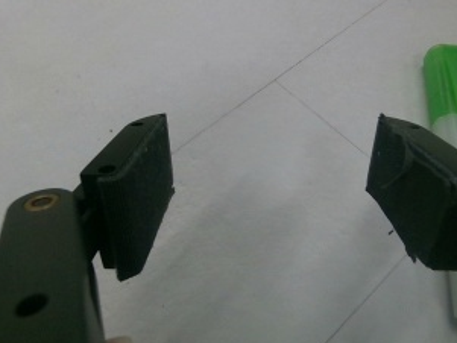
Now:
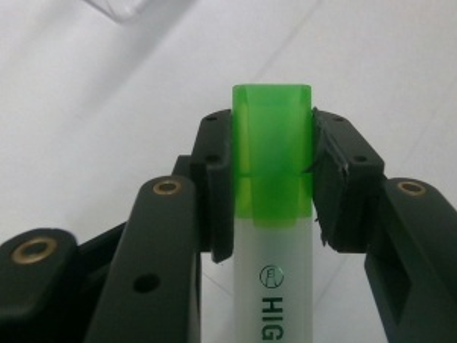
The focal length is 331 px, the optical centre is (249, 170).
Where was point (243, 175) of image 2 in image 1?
moved
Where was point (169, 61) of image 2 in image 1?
out of view
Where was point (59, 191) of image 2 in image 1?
[196, 45]
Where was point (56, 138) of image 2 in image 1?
[200, 7]
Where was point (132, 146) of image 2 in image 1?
[271, 21]
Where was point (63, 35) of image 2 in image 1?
out of view
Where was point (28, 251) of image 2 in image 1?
on the gripper
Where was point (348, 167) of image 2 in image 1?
on the gripper
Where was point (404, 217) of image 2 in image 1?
on the gripper
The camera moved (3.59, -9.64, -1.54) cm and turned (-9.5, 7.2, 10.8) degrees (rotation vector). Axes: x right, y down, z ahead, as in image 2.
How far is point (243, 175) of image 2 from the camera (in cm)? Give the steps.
Match in image 1: it moved, so can't triangulate
Depth by eye ≈ 8.8 cm
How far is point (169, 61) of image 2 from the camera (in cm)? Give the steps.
Match in image 1: out of view, so can't triangulate
Depth by eye ≈ 19.5 cm
